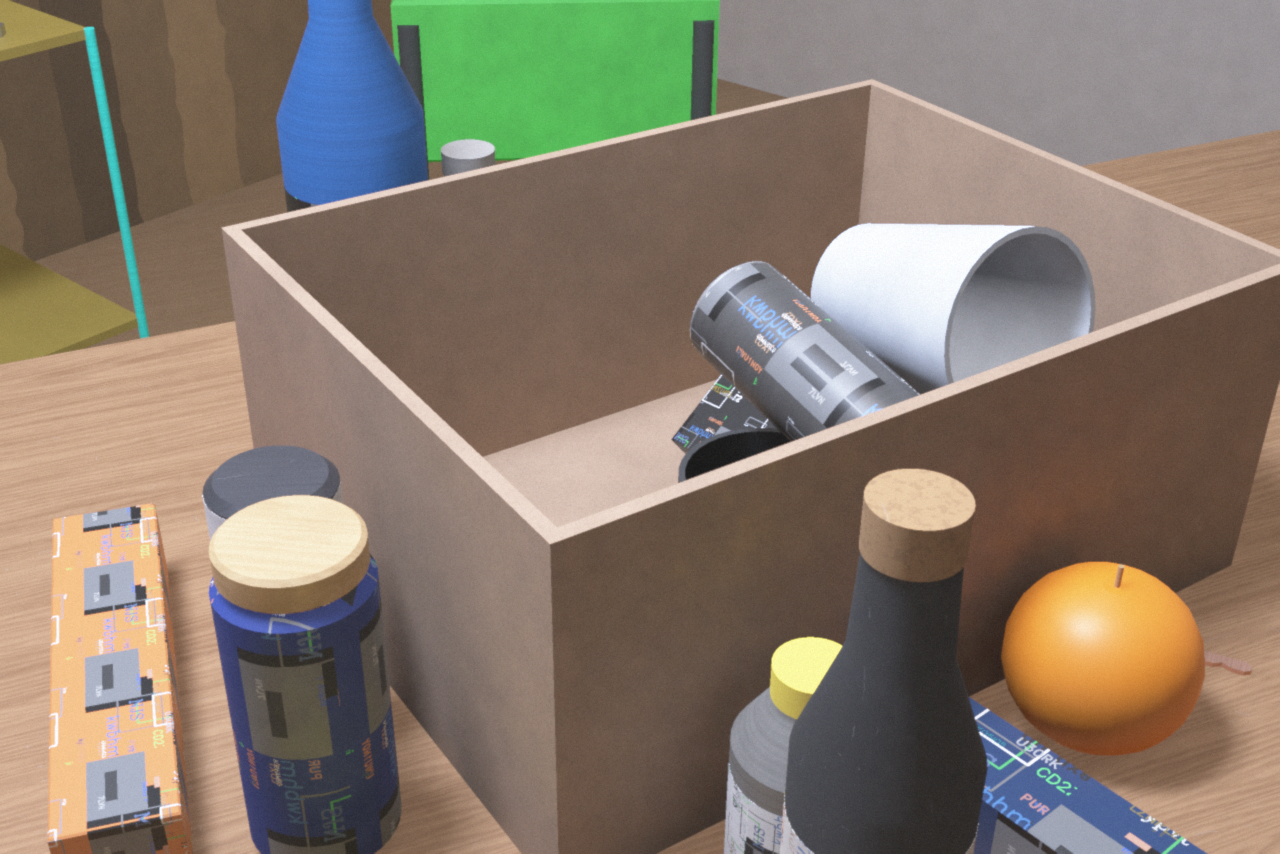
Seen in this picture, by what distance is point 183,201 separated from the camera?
11.406 feet

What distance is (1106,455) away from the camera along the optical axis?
2.185 feet

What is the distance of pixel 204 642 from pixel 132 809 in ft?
0.503

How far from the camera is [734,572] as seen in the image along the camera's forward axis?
0.559 meters

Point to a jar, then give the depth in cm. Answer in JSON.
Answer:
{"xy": [306, 676], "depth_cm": 54.2}

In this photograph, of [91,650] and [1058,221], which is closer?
[91,650]

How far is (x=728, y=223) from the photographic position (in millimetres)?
880

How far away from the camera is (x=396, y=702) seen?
0.685 meters

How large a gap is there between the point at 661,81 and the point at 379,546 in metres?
1.460

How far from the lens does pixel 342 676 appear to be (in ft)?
1.802

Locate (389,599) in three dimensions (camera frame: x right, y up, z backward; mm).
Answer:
(-108, -75, -659)

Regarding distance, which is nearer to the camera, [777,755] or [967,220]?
[777,755]

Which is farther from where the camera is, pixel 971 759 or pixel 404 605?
pixel 404 605

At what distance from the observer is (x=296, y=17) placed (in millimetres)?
3542

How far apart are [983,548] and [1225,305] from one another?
15.4 cm

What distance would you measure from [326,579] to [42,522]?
0.342 meters

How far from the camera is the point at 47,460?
0.853 meters

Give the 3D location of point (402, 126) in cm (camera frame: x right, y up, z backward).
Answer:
(-12.1, 15.3, -77.8)

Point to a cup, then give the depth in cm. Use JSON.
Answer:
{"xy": [925, 285], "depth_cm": 65.6}
